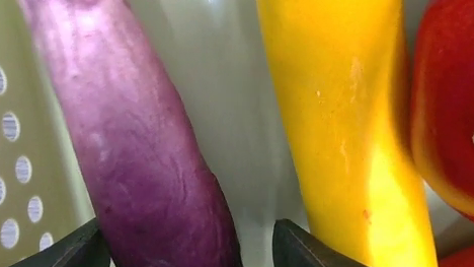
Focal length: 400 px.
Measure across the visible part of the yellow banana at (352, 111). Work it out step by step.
Physical size ≈ 3.2 cm
Endpoints: (283, 120), (407, 105)
Size in the image = sqrt((407 - 283)^2 + (120 - 105)^2) = 125 px
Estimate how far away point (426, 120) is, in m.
0.096
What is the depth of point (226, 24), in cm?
12.5
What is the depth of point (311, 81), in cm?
9.7
